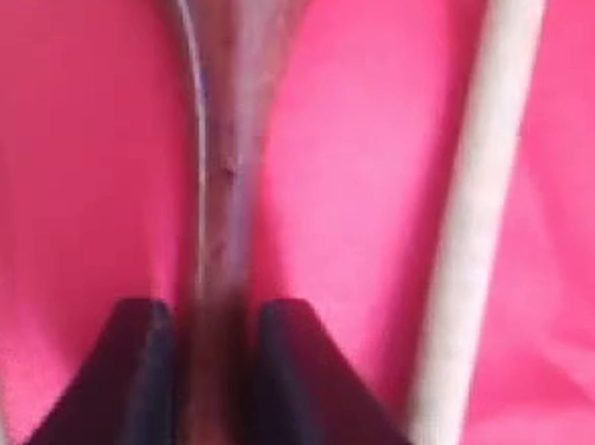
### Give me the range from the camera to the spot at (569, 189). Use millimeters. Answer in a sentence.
The spot at (569, 189) sits 132 millimeters from the camera.

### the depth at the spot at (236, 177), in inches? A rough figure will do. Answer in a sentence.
The estimated depth of the spot at (236, 177) from the camera is 5 inches.

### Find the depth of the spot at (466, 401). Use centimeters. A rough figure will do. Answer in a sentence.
The spot at (466, 401) is at a depth of 13 centimeters.

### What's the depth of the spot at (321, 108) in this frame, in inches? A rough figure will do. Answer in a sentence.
The spot at (321, 108) lies at roughly 5 inches from the camera.

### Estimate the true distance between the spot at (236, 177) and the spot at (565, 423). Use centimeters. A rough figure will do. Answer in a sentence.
The actual distance between the spot at (236, 177) and the spot at (565, 423) is close to 5 centimeters.

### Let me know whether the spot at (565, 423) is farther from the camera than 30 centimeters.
no

